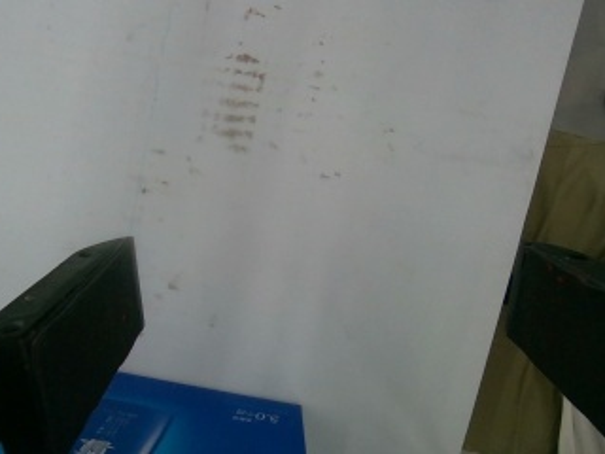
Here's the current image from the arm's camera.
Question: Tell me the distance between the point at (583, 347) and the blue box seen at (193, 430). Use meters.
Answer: About 0.237 meters, straight-line.

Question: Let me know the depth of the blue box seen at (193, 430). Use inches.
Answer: Around 10.0 inches.

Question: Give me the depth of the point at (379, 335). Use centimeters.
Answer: Approximately 33.2 centimeters.

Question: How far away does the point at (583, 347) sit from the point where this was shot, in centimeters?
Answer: 7.7 centimeters or so.

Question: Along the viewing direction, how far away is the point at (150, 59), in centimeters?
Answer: I'd estimate 30.0 centimeters.

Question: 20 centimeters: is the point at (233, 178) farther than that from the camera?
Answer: yes

